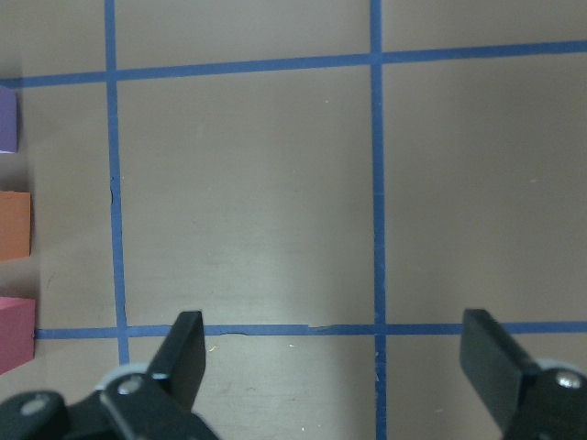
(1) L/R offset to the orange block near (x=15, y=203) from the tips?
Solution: left: 275 millimetres
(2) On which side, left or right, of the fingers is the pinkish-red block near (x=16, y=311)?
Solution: left
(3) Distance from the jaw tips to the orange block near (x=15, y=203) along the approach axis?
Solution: 226 millimetres
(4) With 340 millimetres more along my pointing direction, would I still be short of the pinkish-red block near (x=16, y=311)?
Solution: nope
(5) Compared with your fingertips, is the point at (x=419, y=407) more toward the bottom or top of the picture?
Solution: bottom
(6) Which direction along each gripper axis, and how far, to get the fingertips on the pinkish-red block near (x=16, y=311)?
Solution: left: 274 millimetres, down: 91 millimetres and forward: 208 millimetres
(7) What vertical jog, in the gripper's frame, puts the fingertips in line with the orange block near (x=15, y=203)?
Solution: up: 5 millimetres
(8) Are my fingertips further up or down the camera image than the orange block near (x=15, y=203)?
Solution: down
